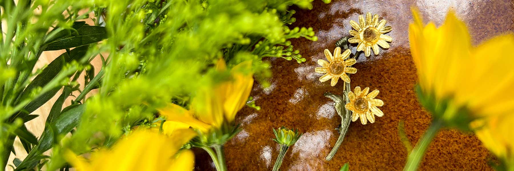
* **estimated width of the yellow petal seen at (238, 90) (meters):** 0.009
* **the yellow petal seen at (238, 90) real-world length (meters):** 0.025
